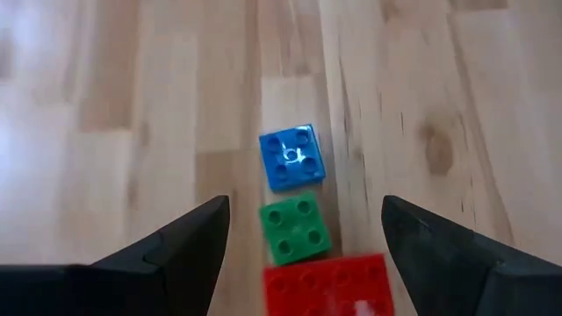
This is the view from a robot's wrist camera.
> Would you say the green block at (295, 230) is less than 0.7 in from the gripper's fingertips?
no
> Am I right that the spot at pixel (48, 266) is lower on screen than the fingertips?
Yes.
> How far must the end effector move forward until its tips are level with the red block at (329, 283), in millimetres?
About 6 mm along the axis.
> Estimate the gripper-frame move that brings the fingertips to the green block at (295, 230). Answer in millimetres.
The gripper should go 4 mm to the left, 30 mm down and 31 mm forward.
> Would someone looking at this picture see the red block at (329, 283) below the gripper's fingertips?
Yes.
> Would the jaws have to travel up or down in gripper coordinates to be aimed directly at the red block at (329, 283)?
To aim directly at the red block at (329, 283), the end effector must shift, in its own frame, down.
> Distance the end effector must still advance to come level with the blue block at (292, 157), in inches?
Still 2.1 in.
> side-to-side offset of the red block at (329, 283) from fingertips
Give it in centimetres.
1.1 cm to the right, roughly.
